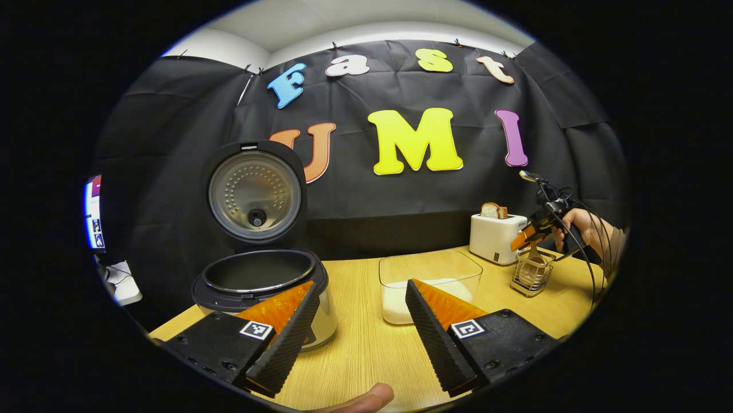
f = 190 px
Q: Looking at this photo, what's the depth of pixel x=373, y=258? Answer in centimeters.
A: ~66.3 cm
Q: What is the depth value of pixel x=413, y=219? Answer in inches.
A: ~24.4 in
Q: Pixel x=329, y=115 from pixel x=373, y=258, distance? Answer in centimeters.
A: ~68.1 cm
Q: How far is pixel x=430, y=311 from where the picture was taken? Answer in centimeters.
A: ~8.7 cm
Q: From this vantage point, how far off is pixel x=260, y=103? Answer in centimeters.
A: ~68.9 cm
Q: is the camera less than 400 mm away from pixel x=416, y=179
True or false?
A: false
